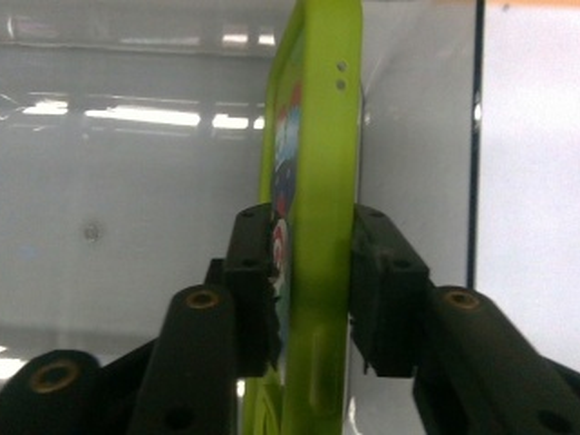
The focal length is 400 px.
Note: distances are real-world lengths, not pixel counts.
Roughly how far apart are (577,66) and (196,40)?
0.167 metres

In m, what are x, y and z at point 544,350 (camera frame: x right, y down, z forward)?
(0.107, 0.056, 0.171)

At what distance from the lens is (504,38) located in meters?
0.177

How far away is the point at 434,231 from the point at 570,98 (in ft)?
0.273

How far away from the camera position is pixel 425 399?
6.9 cm

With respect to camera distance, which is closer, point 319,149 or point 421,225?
point 319,149

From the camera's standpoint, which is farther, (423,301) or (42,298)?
(42,298)

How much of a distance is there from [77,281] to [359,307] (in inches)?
5.35

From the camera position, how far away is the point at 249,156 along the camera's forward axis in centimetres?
17.1

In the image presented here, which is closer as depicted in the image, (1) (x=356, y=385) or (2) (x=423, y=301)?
(2) (x=423, y=301)

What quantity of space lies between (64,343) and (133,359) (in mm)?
128

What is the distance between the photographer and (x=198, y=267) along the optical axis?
0.550 feet

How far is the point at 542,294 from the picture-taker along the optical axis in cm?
17.3

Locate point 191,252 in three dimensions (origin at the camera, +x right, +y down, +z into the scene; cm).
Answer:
(-4.3, 1.5, 16.8)

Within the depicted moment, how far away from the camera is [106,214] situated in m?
0.167

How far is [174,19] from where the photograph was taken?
17.2 centimetres

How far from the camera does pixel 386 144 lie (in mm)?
173

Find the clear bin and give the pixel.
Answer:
(22, 182)
